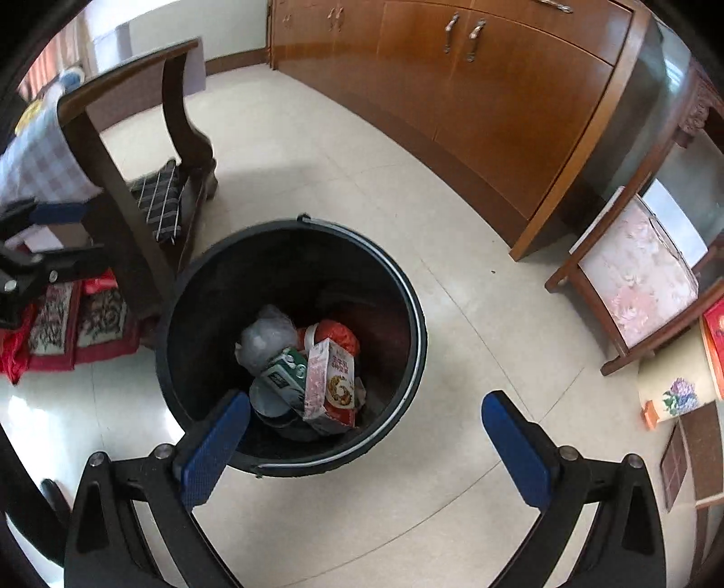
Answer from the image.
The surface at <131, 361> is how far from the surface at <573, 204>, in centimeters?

About 106.3 cm.

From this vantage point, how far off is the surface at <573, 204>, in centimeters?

About 52.2 cm.

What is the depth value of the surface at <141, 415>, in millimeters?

About 356 mm.

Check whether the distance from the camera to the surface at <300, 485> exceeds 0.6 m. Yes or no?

No.

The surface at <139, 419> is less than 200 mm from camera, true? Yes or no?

No.

